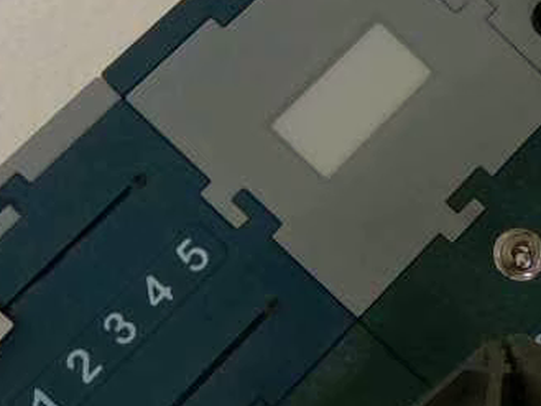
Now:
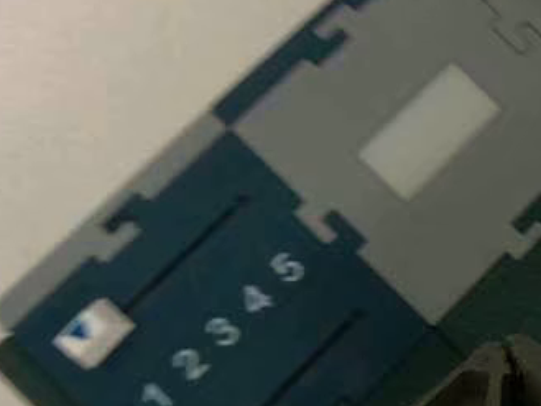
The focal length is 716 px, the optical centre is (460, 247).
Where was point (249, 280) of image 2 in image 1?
[147, 270]
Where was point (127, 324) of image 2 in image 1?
[4, 323]
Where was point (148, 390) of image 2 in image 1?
[36, 397]
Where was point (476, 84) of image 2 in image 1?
[404, 45]
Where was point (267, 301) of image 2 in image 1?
[168, 293]
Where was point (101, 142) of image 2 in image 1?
[1, 116]
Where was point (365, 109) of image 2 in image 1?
[279, 75]
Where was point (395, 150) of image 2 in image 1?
[313, 120]
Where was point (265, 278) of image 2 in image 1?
[166, 268]
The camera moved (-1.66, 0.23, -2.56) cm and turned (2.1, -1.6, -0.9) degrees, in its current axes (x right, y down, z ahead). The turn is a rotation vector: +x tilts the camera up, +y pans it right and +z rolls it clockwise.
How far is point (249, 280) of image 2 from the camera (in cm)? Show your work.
Same point in image 1: (147, 270)
Lens distortion: small
Corrected for the turn = (147, 270) rotated by (-2.1, 1.6, 0.9) degrees = (170, 291)
Shift in x = 170 - 249 = -79 px
Pixels from centre = 170 - 460 = -290 px
Depth = (focal length × move right - pixels from centre × move ahead) / shift = (716 × (-1.66) - (-290) × (-2.56)) / (-79) = (-1188.56 - 742.4) / (-79) = -1930.96 / (-79) = 24.4 cm
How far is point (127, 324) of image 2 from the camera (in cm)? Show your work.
Same point in image 1: (4, 323)
Lens distortion: too large to triangulate
Depth by eye ≈ 23.0 cm
